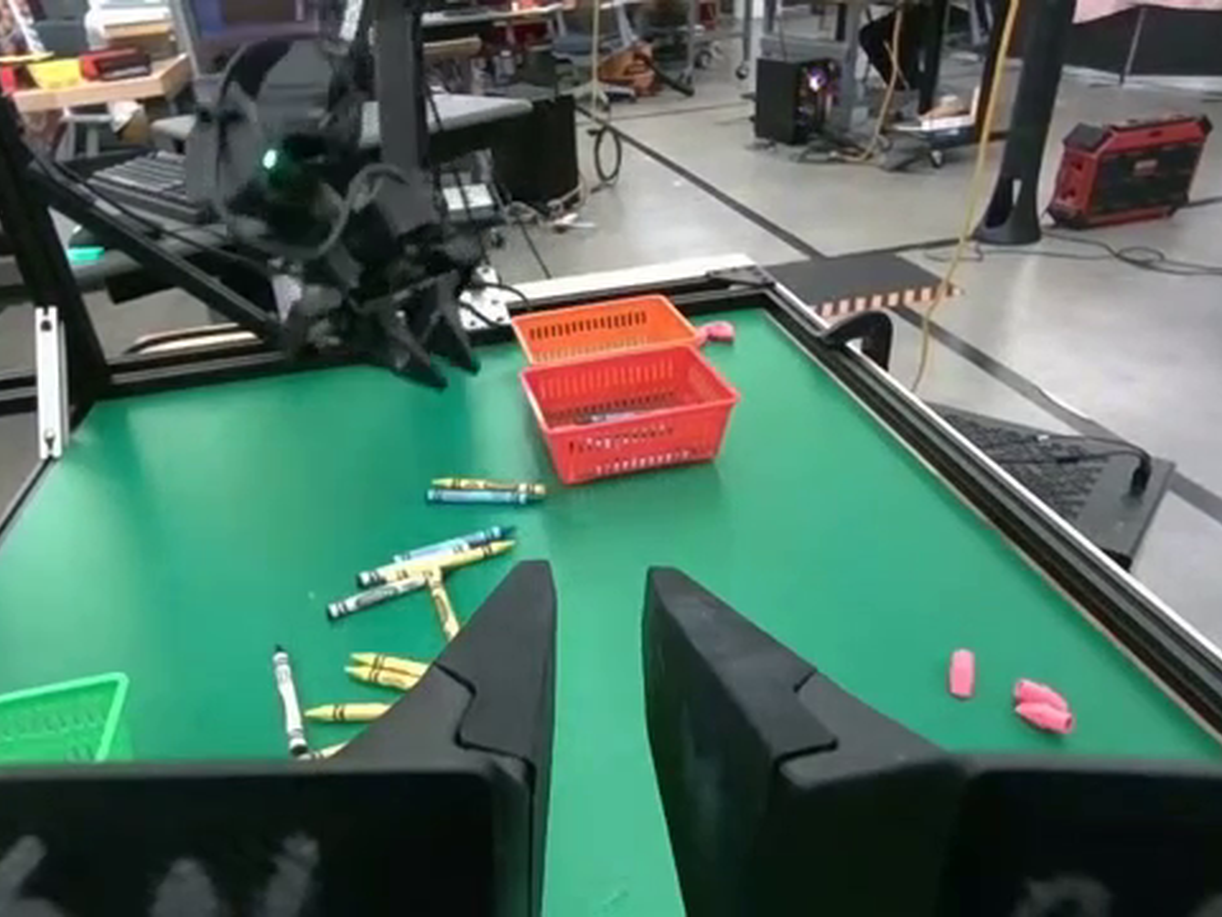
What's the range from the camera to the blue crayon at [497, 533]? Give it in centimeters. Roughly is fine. 59 cm
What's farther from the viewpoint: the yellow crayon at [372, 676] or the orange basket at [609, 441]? the orange basket
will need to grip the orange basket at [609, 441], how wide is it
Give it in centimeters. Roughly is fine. 17 cm
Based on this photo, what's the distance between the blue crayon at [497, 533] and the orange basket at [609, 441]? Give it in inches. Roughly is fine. 4 in
